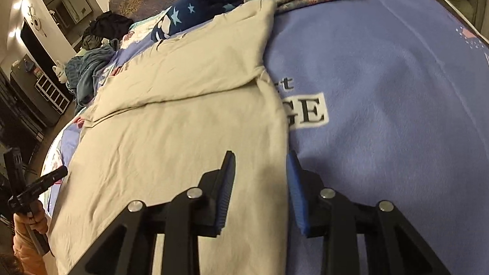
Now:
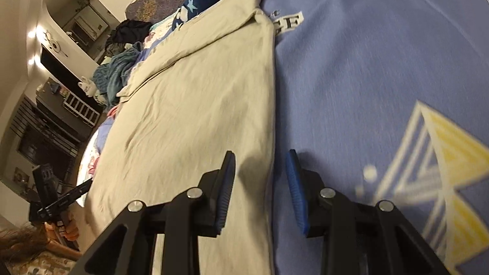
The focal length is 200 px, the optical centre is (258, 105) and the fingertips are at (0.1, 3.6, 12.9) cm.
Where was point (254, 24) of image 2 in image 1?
[254, 92]
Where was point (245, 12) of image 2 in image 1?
[244, 67]
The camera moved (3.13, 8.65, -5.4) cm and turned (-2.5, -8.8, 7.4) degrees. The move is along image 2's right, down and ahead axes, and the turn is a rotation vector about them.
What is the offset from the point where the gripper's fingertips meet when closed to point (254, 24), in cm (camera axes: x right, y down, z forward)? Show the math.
Same point in image 1: (254, 92)
Lens distortion: too large to triangulate
Depth by eye ≈ 25.5 cm
Right of the camera ≈ -0.6 cm
Down from the camera ≈ -10.9 cm
From the fingertips = (right, down, depth) - fingertips = (-0.6, -10.9, 25.5) - (0.1, 3.6, 12.9) = (-0.7, -14.5, 12.6) cm
Is that point where the fingertips would close? no
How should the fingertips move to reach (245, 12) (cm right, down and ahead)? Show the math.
Same point in image 1: (244, 67)
Lens distortion: too large to triangulate
Depth by eye ≈ 28.1 cm
Right of the camera ≈ -2.0 cm
Down from the camera ≈ -14.2 cm
From the fingertips = (right, down, depth) - fingertips = (-2.0, -14.2, 28.1) - (0.1, 3.6, 12.9) = (-2.1, -17.8, 15.2) cm
Is that point where the fingertips would close? no
